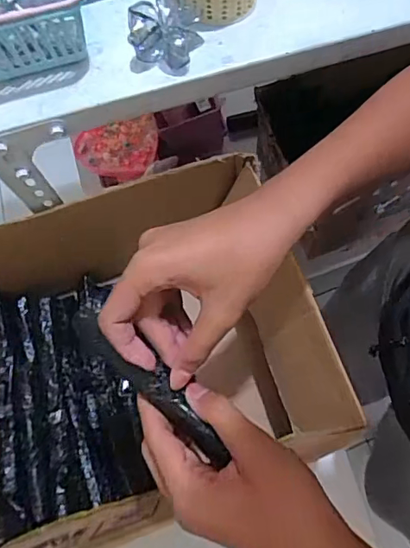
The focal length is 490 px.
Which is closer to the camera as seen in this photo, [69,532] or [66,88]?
[66,88]

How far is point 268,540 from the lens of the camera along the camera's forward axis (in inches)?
12.82

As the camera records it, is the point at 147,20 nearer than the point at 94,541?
Yes

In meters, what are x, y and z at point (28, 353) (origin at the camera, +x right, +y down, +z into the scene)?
(-0.222, 0.091, 0.701)

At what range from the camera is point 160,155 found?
85.3 centimetres

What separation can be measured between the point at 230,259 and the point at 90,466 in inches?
17.56

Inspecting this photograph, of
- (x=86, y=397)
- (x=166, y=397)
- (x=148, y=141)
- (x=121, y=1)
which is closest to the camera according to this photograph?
(x=166, y=397)

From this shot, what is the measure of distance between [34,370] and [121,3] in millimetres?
460

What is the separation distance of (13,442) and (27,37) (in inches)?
18.48

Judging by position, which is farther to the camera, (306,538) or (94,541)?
(94,541)

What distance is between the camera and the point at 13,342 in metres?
0.685

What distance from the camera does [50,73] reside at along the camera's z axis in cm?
44.0

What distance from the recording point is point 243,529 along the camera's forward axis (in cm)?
32.9

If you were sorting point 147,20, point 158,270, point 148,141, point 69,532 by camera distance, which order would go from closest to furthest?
point 158,270 → point 147,20 → point 69,532 → point 148,141

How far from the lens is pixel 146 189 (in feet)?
1.864

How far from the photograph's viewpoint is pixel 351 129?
1.179ft

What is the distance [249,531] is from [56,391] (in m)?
0.412

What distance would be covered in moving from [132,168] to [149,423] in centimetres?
53.5

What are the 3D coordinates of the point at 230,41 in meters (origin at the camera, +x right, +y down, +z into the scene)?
(0.024, -0.231, 0.447)

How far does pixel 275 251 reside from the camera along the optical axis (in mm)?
328

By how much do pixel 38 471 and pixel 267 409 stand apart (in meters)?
0.292

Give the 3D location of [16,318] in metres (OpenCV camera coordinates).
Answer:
(-0.242, 0.047, 0.703)

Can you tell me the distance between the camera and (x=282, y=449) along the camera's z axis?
346mm
